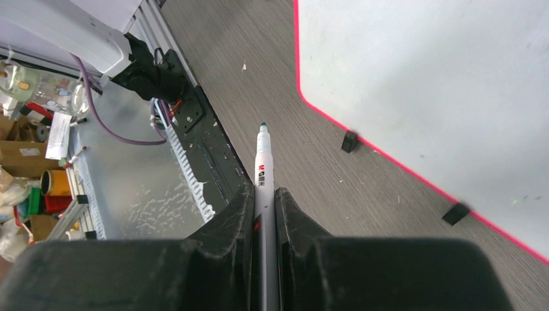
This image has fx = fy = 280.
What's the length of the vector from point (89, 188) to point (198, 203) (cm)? About 45.4 cm, straight-line.
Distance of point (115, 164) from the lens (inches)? Estimated at 28.5 in.
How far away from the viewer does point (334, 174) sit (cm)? It's about 39.3 cm away.
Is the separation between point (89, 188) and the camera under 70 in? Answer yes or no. Yes.
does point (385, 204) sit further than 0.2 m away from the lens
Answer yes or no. Yes.
